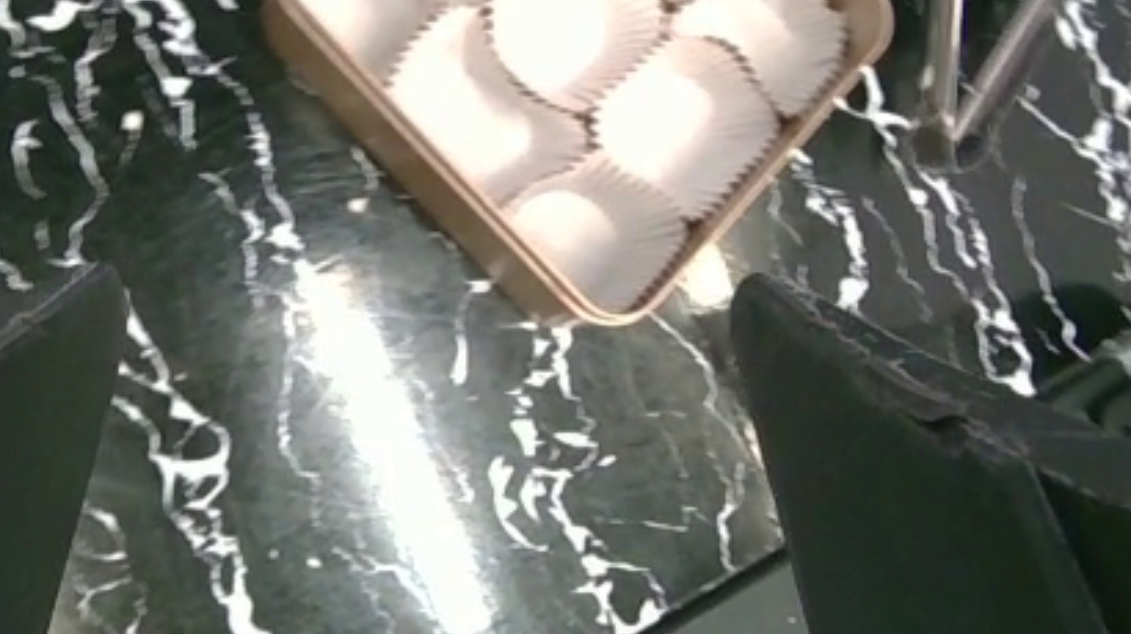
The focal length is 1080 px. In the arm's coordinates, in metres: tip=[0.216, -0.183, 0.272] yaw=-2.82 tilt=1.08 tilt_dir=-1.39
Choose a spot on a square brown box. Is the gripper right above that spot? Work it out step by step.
Square brown box: at (313, 56)
Going straight down, the gripper lands at: (247, 347)
Gap right in the image ≈ 0.015 m
Gap up in the image ≈ 0.103 m
Image right, in the arm's axes = (cos(yaw), sin(yaw)) = (cos(-2.82), sin(-2.82)) = (-0.949, -0.316)
Image up, in the arm's axes = (-sin(yaw), cos(yaw)) = (0.316, -0.949)
Move = gap right × image right + gap up × image up = 0.015 × (-0.949, -0.316) + 0.103 × (0.316, -0.949) = (0.018, -0.102) m
Target = tip + move = (0.216, -0.183) + (0.018, -0.102) = (0.234, -0.285) m
Length of the move = √(0.018² + (-0.102)²) = 0.104 m
Lined up (within 0.02 m)? 0.104 ≥ 0.02, so no
